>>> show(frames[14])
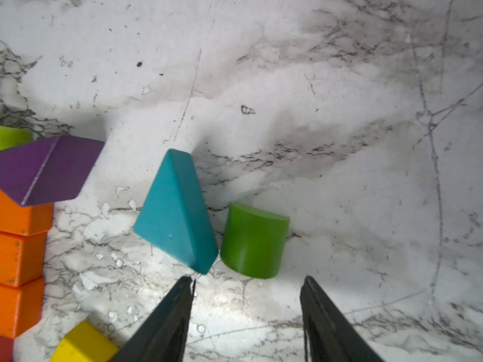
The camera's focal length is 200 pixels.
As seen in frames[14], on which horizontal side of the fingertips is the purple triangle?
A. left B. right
A. left
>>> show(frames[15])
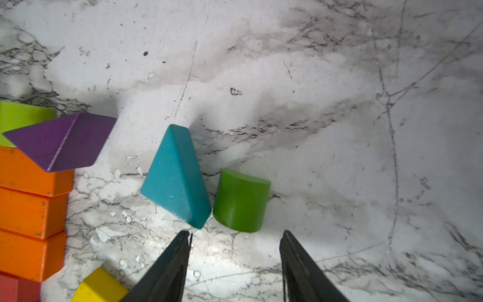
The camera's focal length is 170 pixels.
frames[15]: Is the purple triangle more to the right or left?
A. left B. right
A. left
